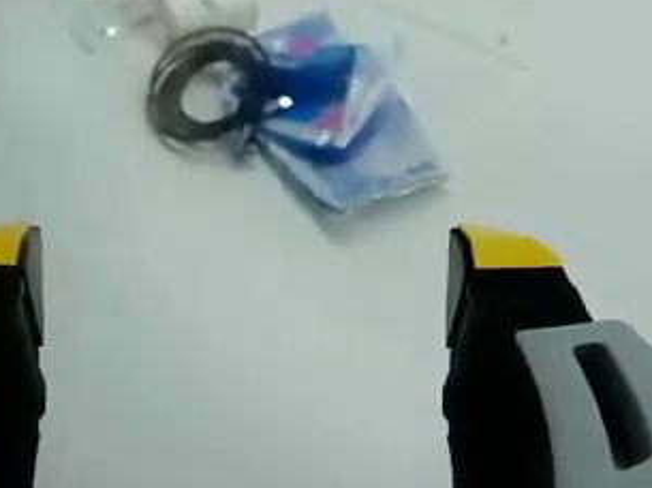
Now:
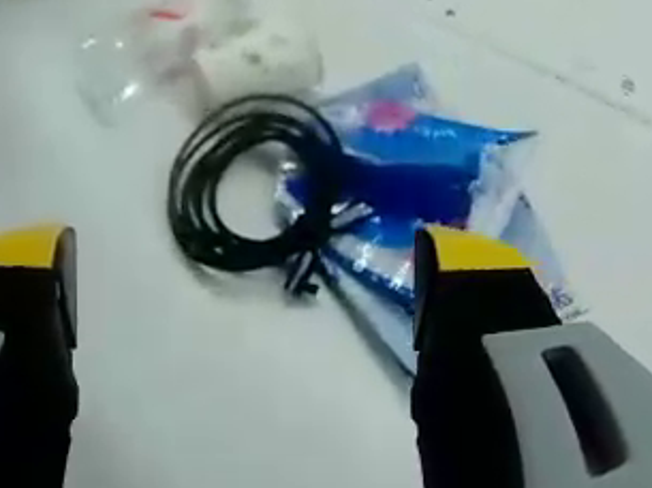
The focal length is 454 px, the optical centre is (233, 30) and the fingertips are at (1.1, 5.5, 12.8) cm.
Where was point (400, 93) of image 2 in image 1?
[312, 29]
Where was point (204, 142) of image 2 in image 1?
[170, 63]
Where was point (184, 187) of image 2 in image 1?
[158, 93]
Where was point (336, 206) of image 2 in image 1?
[266, 98]
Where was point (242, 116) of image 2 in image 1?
[199, 45]
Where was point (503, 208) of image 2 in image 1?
[376, 91]
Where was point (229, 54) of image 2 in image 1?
[190, 0]
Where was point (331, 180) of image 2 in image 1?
[261, 81]
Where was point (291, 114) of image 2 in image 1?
[235, 42]
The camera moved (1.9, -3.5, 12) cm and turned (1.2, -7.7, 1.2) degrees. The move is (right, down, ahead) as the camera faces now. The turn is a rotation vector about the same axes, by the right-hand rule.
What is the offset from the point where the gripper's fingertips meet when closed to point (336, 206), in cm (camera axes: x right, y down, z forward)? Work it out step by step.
Same point in image 1: (266, 98)
Lens distortion: too large to triangulate
Depth by eye ≈ 22.8 cm
Right of the camera ≈ 5.6 cm
Down from the camera ≈ 9.5 cm
From the fingertips = (right, down, depth) − fingertips = (5.6, 9.5, 22.8) − (1.1, 5.5, 12.8) = (4.5, 4.0, 10.0) cm
Would closing now pinch that exact spot? no
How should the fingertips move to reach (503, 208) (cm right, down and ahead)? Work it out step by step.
Same point in image 1: (376, 91)
Lens distortion: too large to triangulate
Depth by eye ≈ 16.6 cm
Right of the camera ≈ 12.1 cm
Down from the camera ≈ 8.0 cm
From the fingertips = (right, down, depth) − fingertips = (12.1, 8.0, 16.6) − (1.1, 5.5, 12.8) = (11.0, 2.5, 3.8) cm
Would closing now pinch that exact spot? no
